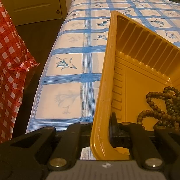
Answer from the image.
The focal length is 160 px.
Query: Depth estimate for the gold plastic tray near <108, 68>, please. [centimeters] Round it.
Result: 15 cm
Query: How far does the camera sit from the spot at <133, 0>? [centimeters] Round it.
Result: 77 cm
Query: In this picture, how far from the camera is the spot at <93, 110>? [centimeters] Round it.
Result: 29 cm
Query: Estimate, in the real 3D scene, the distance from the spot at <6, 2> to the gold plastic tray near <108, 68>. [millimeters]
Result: 2147 mm
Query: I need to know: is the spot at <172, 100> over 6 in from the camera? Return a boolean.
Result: true
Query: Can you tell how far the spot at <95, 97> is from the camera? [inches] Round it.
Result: 12 in
